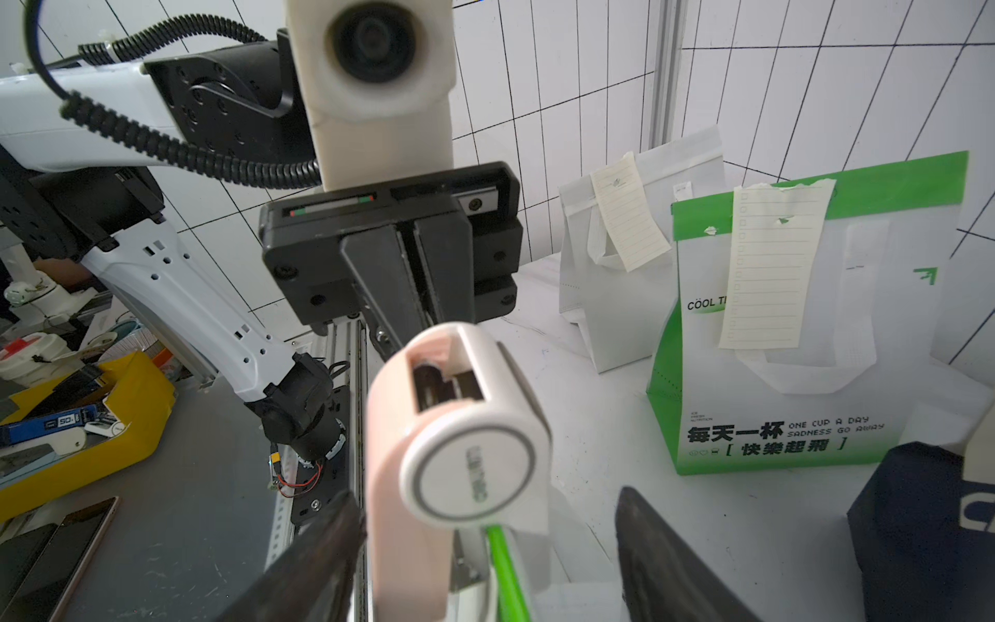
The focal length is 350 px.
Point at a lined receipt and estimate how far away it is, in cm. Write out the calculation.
Position in the image: (779, 216)
Endpoints: (730, 259), (811, 267)
Size in the image = sqrt((811 - 730)**2 + (267 - 259)**2) = 81 px
Actual size ~ 6.7 cm
Distance from the camera = focal length * actual size / size in the image = 350 * 6.7 / 81 = 29.0 cm
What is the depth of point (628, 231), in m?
0.46
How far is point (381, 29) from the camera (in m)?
0.08
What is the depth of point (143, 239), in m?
0.32
